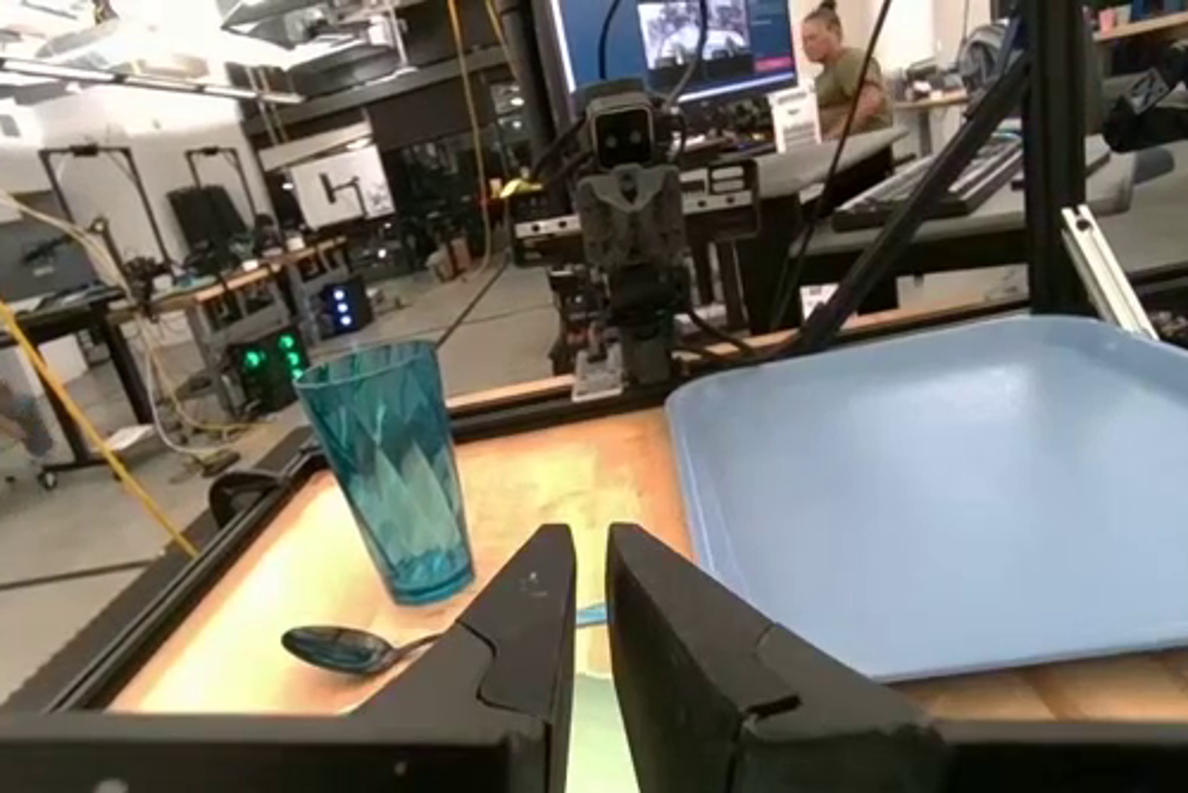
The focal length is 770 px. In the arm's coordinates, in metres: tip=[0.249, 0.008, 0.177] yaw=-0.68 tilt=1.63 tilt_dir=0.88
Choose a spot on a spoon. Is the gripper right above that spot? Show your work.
Spoon: at (344, 651)
Spot straight below the gripper: below the picture
Offset right in the picture ≈ -0.153 m
Offset up in the picture ≈ 0.283 m
Picture right, in the arm's axes = (cos(yaw), sin(yaw)) = (cos(-0.68), sin(-0.68)) = (0.778, -0.629)
Picture up, in the arm's axes = (-sin(yaw), cos(yaw)) = (0.629, 0.778)
Move = offset right × picture right + offset up × picture up = -0.153 × (0.778, -0.629) + 0.283 × (0.629, 0.778) = (0.059, 0.316) m
Goal = tip + move = (0.249, 0.008) + (0.059, 0.316) = (0.308, 0.324) m
Length of the move = √(0.059² + 0.316²) = 0.321 m
Lined up (within 0.02 m)? 0.321 ≥ 0.02, so no
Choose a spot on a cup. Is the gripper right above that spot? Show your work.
Cup: at (370, 394)
Spot straight below the gripper: below the picture
Offset right in the picture ≈ -0.107 m
Offset up in the picture ≈ 0.333 m
Picture right, in the arm's axes = (cos(yaw), sin(yaw)) = (cos(-0.68), sin(-0.68)) = (0.778, -0.629)
Picture up, in the arm's axes = (-sin(yaw), cos(yaw)) = (0.629, 0.778)
Move = offset right × picture right + offset up × picture up = -0.107 × (0.778, -0.629) + 0.333 × (0.629, 0.778) = (0.126, 0.326) m
Goal = tip + move = (0.249, 0.008) + (0.126, 0.326) = (0.375, 0.334) m
Length of the move = √(0.126² + 0.326²) = 0.350 m
Lined up (within 0.02 m)? 0.350 ≥ 0.02, so no
